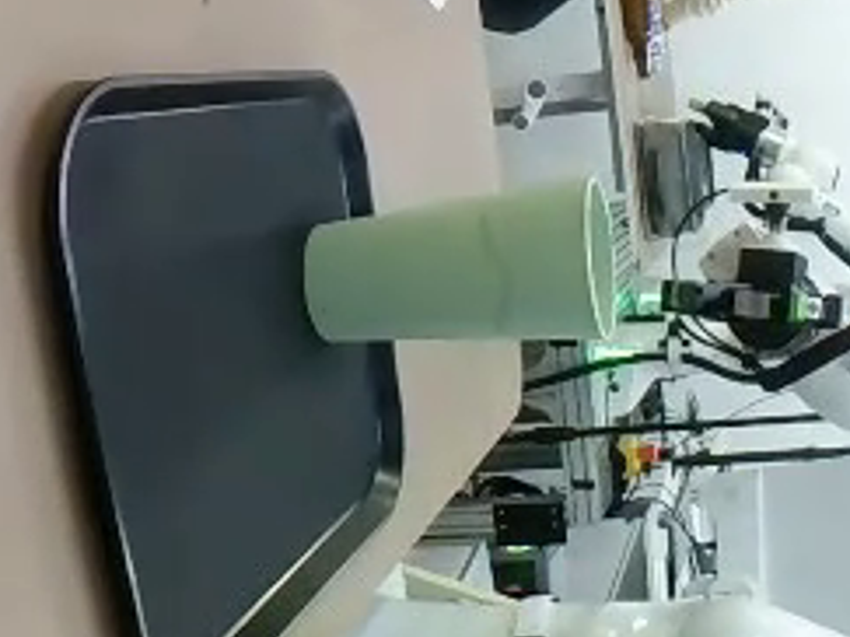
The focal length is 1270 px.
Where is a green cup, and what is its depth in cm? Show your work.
Position in the image: (522, 264)
Endpoints: (460, 199), (462, 336)
Span in the image = √((462 - 460)² + (336 - 199)²) = 137 px
Physical span ≈ 7.1 cm
Depth = focal length × physical span / span in the image = 1270 × 7.1 / 137 = 65.8 cm
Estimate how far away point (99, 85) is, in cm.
44.2
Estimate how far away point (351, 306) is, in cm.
66.8
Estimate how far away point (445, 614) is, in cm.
109.0
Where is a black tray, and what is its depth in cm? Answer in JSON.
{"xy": [243, 439], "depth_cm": 59.5}
